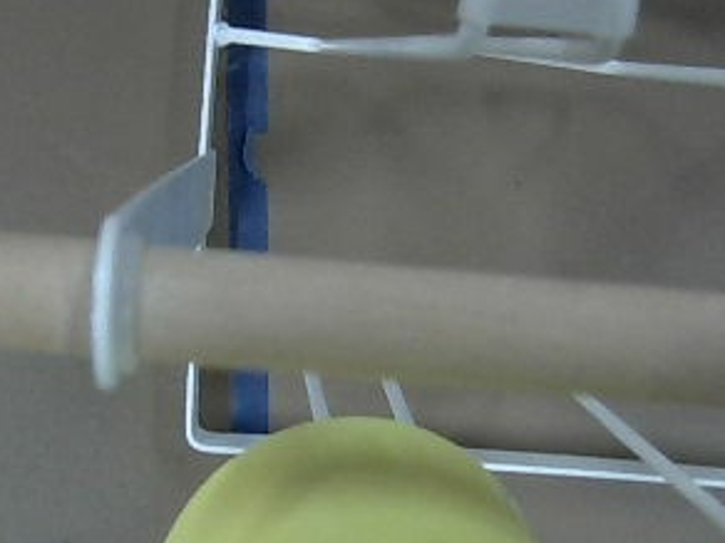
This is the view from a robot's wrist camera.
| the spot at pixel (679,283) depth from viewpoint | 30.4 cm |
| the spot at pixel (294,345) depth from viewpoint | 12.6 cm |
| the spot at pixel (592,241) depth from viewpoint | 30.1 cm |
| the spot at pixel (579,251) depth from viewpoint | 30.2 cm |
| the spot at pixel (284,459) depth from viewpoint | 17.0 cm |
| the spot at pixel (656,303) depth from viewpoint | 12.8 cm |
